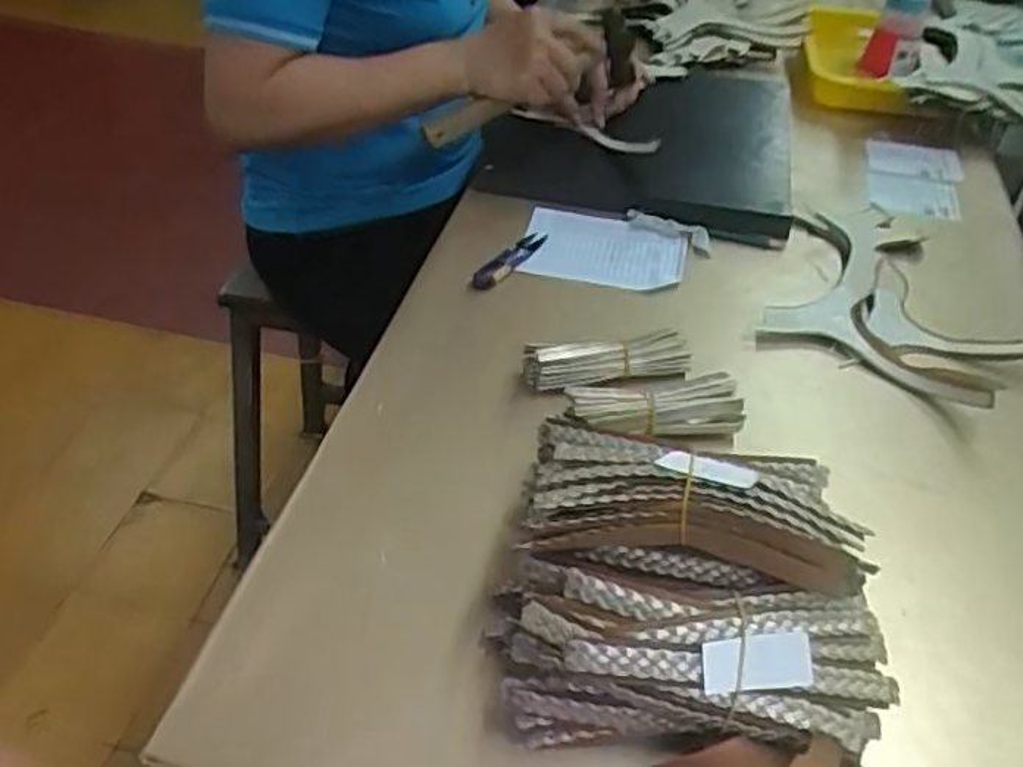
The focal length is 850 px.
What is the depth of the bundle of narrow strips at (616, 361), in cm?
61.5
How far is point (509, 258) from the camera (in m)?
0.71
